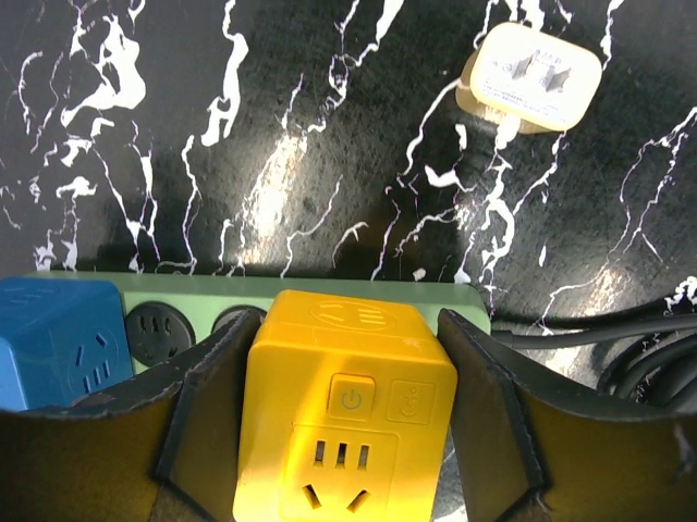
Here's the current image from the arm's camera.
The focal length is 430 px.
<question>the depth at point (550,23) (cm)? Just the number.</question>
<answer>17.8</answer>
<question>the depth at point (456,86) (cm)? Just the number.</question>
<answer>18.8</answer>
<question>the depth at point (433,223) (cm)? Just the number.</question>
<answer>20.6</answer>
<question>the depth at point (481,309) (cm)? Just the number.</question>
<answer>18.8</answer>
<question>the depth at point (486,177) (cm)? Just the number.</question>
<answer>19.8</answer>
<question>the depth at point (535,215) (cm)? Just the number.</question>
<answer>20.0</answer>
